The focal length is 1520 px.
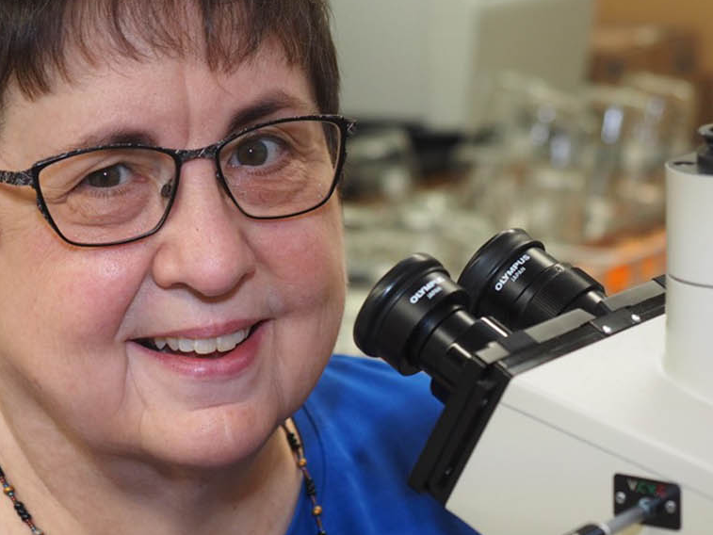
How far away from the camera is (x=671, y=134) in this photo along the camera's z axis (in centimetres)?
295

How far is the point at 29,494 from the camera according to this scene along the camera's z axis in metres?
1.10

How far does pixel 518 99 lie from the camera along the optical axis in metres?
2.76

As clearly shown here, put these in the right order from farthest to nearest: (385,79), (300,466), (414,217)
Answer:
(385,79)
(414,217)
(300,466)

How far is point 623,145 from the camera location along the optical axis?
9.17ft

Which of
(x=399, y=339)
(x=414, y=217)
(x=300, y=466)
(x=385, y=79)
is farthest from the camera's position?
(x=385, y=79)

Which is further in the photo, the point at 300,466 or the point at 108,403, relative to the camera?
the point at 300,466

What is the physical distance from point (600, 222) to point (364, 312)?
66.8 inches

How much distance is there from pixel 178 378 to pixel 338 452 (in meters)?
0.27

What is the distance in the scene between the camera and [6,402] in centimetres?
109

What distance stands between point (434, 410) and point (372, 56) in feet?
5.49

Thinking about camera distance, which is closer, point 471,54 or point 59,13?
point 59,13

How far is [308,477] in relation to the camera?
1.19 meters

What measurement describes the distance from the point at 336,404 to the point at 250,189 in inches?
12.8

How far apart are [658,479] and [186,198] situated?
14.0 inches

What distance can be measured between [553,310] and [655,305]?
0.21ft

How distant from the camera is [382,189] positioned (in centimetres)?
263

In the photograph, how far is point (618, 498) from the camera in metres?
0.77

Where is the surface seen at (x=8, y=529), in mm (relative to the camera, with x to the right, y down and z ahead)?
(-249, 187, 1088)

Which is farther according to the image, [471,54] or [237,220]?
[471,54]

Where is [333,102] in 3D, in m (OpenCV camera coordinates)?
(-0.02, -0.12, 1.12)

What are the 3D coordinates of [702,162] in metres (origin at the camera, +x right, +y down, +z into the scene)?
(0.17, -0.05, 0.76)

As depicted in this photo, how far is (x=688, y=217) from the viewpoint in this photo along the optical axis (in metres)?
0.77
